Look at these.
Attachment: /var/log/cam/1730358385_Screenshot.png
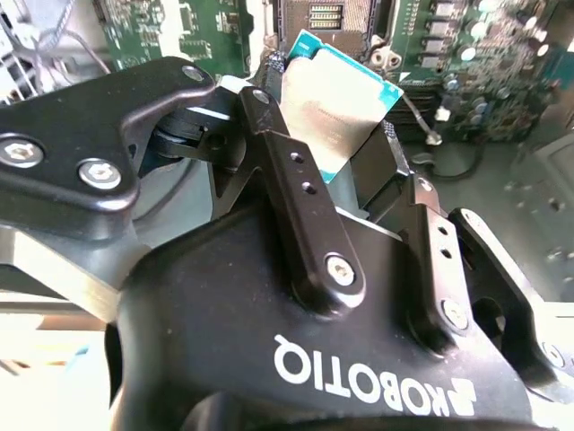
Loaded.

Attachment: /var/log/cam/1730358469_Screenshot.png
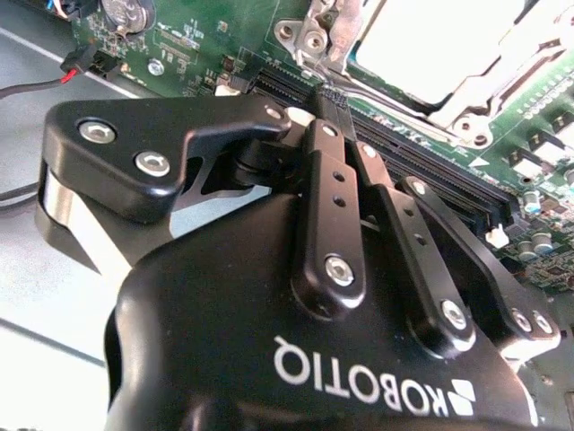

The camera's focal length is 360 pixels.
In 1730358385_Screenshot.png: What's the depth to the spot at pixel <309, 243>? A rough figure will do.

8 cm

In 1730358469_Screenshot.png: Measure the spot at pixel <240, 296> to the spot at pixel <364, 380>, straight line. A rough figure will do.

3 cm

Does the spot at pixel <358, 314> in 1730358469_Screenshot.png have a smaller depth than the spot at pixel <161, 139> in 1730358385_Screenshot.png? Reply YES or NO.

YES

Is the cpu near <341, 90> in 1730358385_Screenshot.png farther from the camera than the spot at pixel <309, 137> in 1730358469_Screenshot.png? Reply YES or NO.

YES

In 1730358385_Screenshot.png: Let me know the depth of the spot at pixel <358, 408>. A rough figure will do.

6 cm

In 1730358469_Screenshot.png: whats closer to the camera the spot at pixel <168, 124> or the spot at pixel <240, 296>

The spot at pixel <240, 296>

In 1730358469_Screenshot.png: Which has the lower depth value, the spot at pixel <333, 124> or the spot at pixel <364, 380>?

The spot at pixel <364, 380>

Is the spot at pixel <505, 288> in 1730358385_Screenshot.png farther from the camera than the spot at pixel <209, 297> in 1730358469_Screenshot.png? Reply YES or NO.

YES

